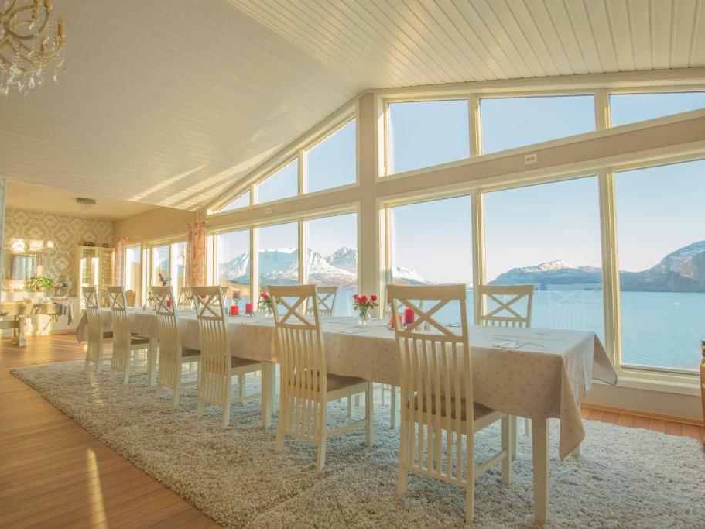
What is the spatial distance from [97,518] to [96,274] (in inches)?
408

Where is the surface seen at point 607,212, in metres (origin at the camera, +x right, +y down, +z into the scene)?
(2.35, -0.48, 3.72)

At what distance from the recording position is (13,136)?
4893 mm

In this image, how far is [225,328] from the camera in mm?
3030

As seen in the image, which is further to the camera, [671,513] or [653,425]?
[653,425]

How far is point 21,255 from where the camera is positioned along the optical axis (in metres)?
9.51

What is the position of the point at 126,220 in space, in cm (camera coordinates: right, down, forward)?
(-594, -116, 1079)

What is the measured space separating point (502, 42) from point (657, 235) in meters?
2.17

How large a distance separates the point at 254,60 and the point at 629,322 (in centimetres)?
460

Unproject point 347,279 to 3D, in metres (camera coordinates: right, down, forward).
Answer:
(-0.06, 0.21, 5.87)

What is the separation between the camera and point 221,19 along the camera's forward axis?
12.6 ft

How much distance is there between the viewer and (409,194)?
5.00m

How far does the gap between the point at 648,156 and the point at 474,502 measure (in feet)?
10.6

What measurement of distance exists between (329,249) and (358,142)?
1574 mm

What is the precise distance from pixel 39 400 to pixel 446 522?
4051 millimetres

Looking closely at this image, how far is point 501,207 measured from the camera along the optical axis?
14.5 feet

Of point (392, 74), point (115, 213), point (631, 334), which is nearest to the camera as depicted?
point (631, 334)

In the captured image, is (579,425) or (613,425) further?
(613,425)

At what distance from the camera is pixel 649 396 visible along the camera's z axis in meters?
3.38

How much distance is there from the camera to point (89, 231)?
1083 centimetres

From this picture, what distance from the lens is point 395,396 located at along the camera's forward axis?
308 centimetres

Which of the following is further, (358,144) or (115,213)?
(115,213)

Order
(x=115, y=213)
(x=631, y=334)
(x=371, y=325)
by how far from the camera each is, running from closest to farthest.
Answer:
(x=371, y=325) → (x=631, y=334) → (x=115, y=213)
